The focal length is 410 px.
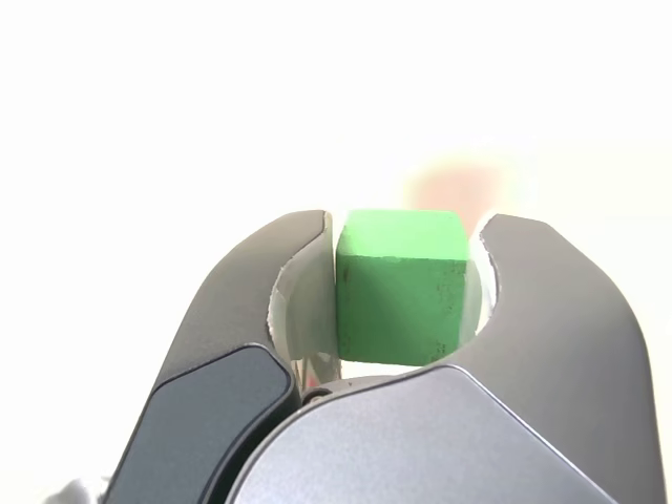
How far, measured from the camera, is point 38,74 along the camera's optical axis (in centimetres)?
23.1

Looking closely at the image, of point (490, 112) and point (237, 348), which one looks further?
point (490, 112)

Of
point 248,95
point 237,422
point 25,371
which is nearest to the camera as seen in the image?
point 237,422

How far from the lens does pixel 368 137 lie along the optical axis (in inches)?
8.92

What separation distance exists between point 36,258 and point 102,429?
0.176m

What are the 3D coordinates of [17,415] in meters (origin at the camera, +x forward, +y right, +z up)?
(0.371, -0.289, -0.149)

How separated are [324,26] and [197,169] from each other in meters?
0.108

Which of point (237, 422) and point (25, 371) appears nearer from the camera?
point (237, 422)

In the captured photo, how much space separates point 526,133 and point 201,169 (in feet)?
0.606

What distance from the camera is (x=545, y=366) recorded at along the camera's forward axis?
6.1 centimetres

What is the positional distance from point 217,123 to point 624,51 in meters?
0.209

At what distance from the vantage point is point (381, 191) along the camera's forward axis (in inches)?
9.45

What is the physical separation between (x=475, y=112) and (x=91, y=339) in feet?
1.042

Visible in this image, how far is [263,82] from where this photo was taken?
21.9 cm

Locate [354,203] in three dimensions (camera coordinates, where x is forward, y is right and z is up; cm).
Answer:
(24.5, 1.3, 2.9)

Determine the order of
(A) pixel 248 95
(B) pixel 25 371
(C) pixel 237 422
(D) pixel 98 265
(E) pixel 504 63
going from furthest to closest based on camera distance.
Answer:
(B) pixel 25 371 > (D) pixel 98 265 > (A) pixel 248 95 > (E) pixel 504 63 > (C) pixel 237 422

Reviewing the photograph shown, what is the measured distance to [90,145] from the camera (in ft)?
0.809

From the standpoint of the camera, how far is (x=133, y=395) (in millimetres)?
344

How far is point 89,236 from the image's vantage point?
0.907 ft

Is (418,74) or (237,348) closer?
(237,348)

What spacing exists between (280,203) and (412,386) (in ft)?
0.659

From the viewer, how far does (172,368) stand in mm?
72

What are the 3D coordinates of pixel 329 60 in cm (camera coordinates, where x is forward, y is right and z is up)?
(21.1, -0.2, 9.9)
